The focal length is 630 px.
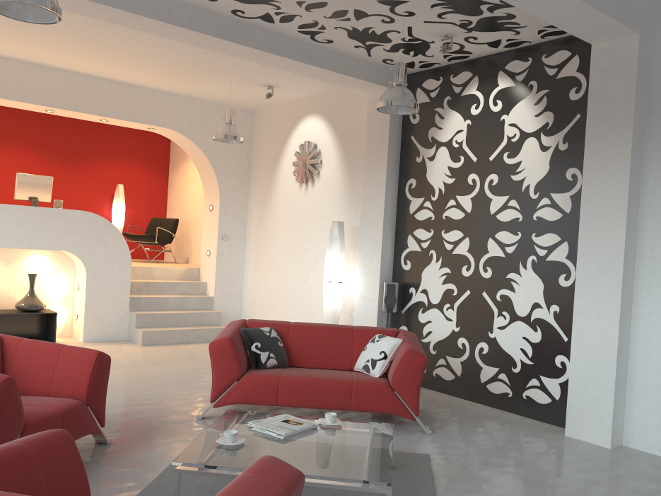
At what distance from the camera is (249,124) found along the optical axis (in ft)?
32.1

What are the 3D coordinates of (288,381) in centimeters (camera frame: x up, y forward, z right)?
(-108, 507, -34)

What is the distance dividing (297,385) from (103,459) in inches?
62.1

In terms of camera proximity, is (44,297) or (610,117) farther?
(44,297)

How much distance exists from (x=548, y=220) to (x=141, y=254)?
833 centimetres

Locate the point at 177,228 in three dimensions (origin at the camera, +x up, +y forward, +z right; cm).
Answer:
(34, 1113, -271)

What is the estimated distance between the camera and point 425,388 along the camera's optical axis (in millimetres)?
6774

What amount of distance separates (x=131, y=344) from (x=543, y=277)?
5.40 metres

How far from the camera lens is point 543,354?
18.7 ft

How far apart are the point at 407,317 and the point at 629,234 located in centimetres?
271

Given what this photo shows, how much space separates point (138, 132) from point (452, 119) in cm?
710

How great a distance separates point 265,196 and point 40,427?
6.17m

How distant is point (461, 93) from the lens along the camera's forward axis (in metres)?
6.58

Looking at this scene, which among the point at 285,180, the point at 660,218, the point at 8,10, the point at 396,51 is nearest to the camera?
the point at 8,10

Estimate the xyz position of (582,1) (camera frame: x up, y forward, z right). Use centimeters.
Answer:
(173, 441, 177)

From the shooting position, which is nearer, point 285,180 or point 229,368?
point 229,368

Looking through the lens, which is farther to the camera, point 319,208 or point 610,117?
point 319,208

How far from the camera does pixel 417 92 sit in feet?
23.3

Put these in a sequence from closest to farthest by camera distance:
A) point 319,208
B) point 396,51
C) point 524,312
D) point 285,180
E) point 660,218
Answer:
point 660,218 → point 524,312 → point 396,51 → point 319,208 → point 285,180

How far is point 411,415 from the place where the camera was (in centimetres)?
506

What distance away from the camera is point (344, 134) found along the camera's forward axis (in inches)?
317

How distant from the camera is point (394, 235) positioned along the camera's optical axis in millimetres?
7257

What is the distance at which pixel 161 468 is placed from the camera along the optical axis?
13.1 ft
